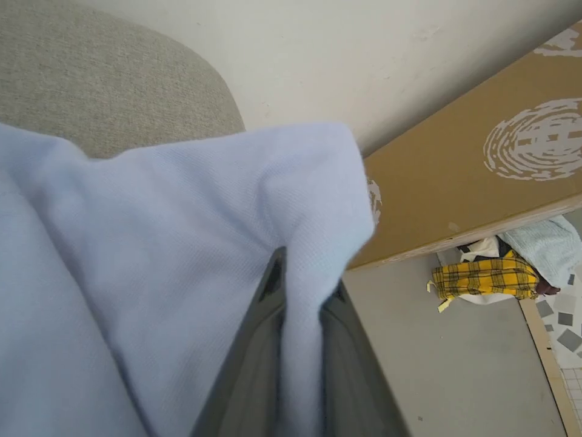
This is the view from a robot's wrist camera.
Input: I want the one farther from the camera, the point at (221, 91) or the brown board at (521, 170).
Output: Of the point at (221, 91) and the brown board at (521, 170), the one with the larger depth is the brown board at (521, 170).
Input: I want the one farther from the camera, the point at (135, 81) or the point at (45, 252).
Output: Of the point at (135, 81) and the point at (45, 252), the one with the larger depth is the point at (135, 81).
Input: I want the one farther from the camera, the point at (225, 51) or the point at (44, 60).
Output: Of the point at (225, 51) and the point at (44, 60), the one with the larger depth is the point at (225, 51).
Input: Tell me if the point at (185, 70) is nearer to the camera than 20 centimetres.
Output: Nope
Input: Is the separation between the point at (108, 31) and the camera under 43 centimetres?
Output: Yep
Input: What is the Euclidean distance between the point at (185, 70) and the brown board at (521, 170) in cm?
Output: The straight-line distance between the point at (185, 70) and the brown board at (521, 170) is 54.8 centimetres.
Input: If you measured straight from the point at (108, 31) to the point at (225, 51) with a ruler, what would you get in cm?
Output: In the real scene, the point at (108, 31) and the point at (225, 51) are separated by 21.5 centimetres, point to point.
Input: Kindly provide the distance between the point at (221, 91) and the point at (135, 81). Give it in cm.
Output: The straight-line distance between the point at (221, 91) and the point at (135, 81) is 9.1 centimetres.
